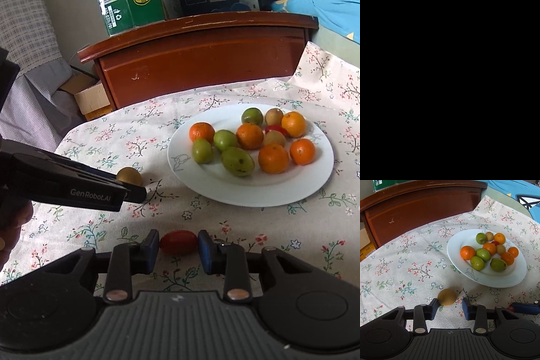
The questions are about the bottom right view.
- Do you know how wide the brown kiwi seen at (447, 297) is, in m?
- about 0.032 m
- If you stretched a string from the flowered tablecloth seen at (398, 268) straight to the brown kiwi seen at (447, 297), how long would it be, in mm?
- about 136 mm
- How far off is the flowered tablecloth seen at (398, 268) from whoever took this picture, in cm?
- about 21.2 cm
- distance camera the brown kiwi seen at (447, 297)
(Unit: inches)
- about 6.1 in
